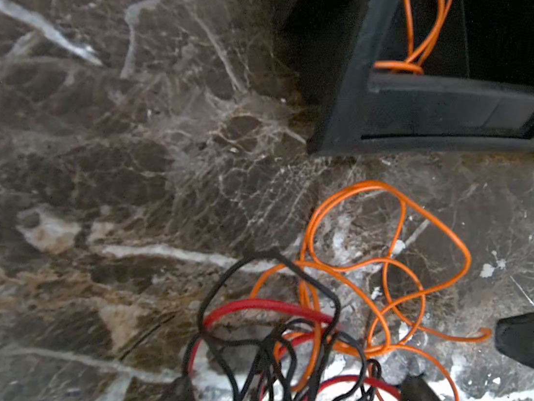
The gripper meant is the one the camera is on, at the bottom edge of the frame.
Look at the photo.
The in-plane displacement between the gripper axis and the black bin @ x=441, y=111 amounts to 54 mm right and 64 mm up.
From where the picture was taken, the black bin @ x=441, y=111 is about 120 mm away.
